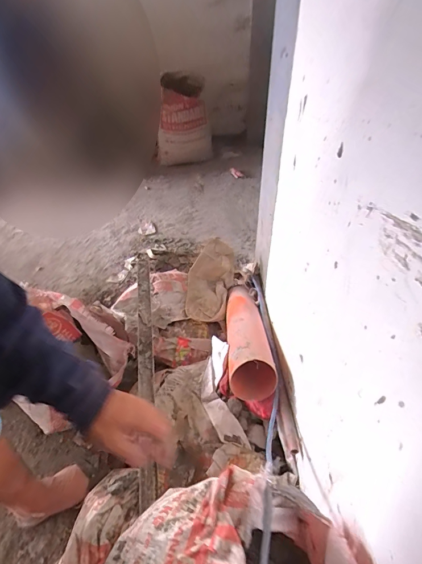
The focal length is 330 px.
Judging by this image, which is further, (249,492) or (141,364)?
(141,364)

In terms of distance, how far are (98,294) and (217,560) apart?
3.715ft

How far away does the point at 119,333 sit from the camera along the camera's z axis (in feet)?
3.306

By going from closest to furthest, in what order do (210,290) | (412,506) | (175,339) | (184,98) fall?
(412,506) → (175,339) → (210,290) → (184,98)

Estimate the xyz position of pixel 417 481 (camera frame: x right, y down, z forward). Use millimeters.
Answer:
(176, 169, 282)

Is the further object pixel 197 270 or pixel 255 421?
pixel 197 270

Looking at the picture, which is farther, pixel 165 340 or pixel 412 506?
pixel 165 340

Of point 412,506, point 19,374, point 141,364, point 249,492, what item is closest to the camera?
point 412,506

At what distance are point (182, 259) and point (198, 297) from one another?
41.6 centimetres

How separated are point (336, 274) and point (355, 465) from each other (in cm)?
24.2

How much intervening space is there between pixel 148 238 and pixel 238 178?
778mm

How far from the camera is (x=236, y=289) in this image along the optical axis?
1141 mm

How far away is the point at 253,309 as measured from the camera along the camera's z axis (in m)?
1.016

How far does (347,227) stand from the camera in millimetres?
401

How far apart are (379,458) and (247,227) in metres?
1.430

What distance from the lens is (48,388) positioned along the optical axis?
0.355 meters

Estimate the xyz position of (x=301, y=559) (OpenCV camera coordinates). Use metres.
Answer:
(0.130, 0.397, 0.476)

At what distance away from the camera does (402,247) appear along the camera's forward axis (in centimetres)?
28.4

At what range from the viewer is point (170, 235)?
172.6 cm

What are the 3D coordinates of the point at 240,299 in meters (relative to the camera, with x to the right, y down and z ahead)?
(0.094, 0.058, 1.069)

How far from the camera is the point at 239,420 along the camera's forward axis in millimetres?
766

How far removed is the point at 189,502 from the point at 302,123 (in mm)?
636

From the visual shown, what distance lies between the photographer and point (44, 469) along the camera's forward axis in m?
0.924
